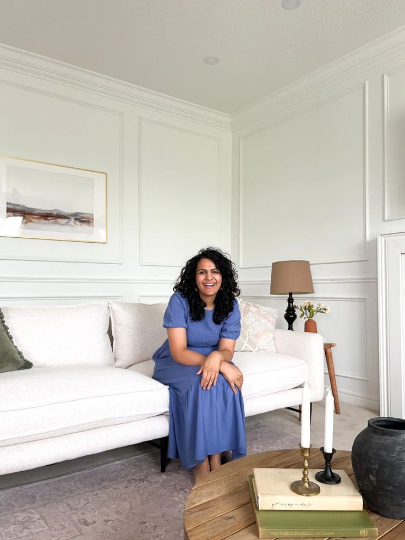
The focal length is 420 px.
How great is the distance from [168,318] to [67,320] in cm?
71

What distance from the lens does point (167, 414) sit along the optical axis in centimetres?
219

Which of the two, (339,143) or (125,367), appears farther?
(339,143)

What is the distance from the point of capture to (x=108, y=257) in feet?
12.8

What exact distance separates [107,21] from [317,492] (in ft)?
10.7

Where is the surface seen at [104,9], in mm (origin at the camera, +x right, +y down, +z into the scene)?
(-678, -1808, 2941)

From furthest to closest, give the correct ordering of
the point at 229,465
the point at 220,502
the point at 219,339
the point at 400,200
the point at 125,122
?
the point at 125,122 → the point at 400,200 → the point at 219,339 → the point at 229,465 → the point at 220,502

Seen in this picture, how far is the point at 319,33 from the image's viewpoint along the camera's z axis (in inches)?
126

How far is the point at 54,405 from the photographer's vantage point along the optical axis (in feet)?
6.05

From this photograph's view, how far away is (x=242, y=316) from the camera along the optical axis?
3102mm

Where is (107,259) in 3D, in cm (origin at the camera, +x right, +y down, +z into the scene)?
(-88, -10, 388)

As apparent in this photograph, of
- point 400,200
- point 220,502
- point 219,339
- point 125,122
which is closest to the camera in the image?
point 220,502

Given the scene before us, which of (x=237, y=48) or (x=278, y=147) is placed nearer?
(x=237, y=48)

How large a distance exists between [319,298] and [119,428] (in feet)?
7.41

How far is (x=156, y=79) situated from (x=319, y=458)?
11.7 ft

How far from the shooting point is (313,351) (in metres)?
2.81

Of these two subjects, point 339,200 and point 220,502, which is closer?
point 220,502

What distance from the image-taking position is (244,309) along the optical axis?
3145 mm

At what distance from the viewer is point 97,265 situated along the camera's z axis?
3.83 metres

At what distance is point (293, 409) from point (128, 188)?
2462 millimetres

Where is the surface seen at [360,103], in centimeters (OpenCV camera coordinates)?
(128, -135, 344)

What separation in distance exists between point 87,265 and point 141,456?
1.92 metres

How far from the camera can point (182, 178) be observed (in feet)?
14.6
